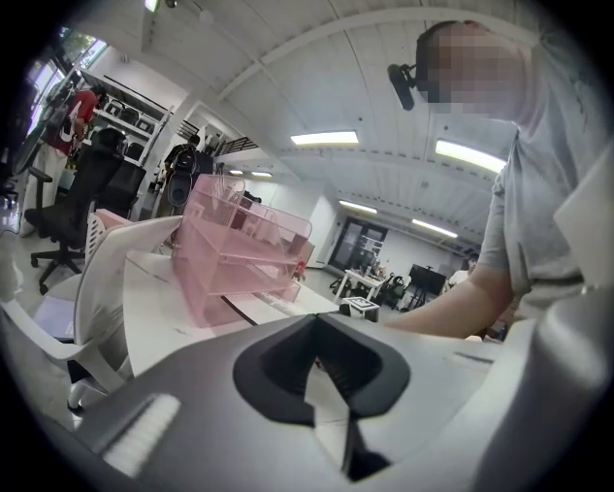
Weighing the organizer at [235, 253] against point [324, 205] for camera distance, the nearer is the organizer at [235, 253].
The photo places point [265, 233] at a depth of 0.3 metres.
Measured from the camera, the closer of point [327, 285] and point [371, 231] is point [327, 285].
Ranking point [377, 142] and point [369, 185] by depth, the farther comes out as point [369, 185].
